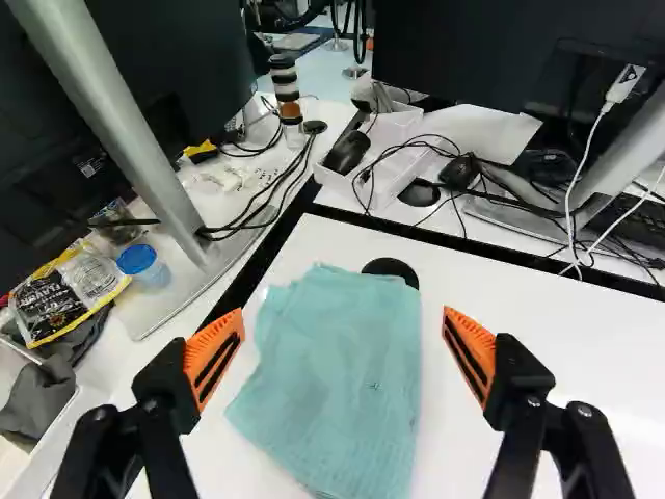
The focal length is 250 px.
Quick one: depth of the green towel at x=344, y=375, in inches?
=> 10.8
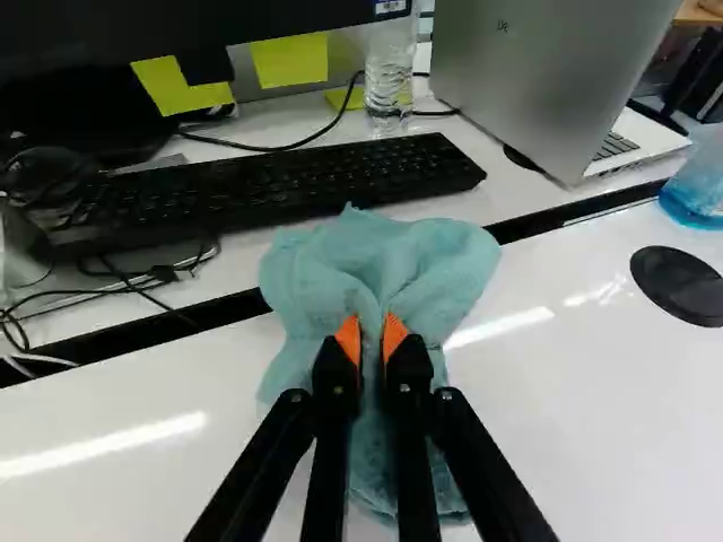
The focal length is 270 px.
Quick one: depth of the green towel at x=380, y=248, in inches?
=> 7.6
